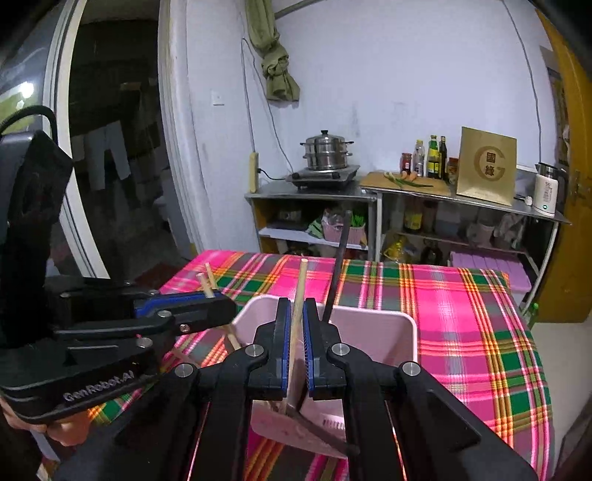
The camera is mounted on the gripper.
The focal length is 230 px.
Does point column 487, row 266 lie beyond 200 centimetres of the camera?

no

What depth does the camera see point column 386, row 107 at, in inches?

43.5 inches

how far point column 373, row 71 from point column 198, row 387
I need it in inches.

61.7 inches

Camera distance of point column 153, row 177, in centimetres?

236.2 centimetres

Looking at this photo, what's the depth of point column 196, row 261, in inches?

23.1 inches

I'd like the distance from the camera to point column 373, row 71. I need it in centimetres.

101.7 centimetres

